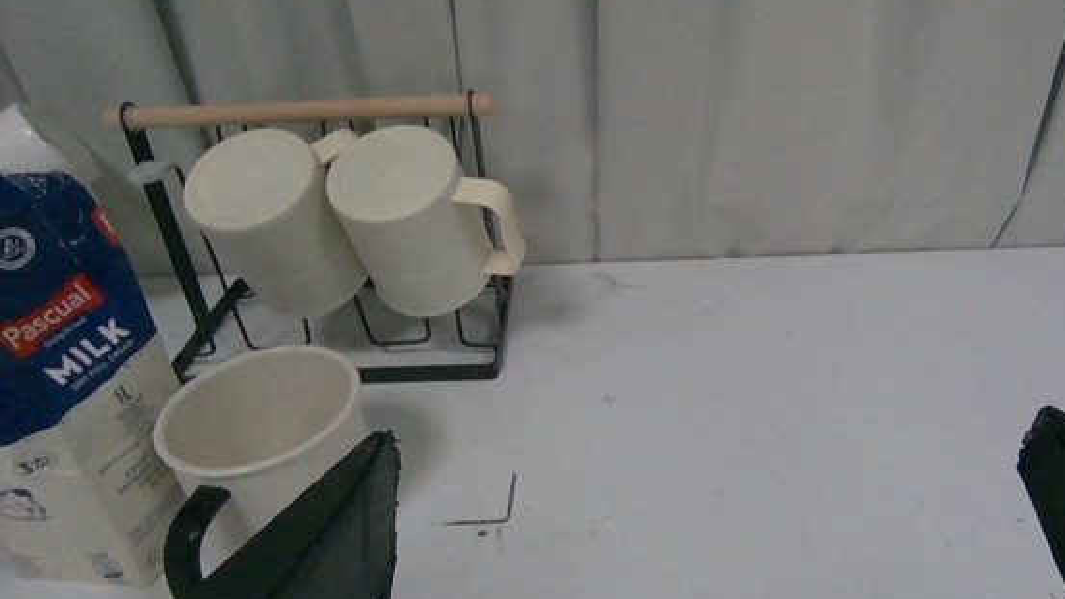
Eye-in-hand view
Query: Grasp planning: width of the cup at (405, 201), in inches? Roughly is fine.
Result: ~3 inches
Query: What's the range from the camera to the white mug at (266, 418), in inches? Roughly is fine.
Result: ~16 inches
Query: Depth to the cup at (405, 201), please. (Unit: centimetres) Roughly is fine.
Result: ~42 centimetres
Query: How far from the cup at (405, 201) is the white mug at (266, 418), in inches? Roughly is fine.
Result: ~6 inches
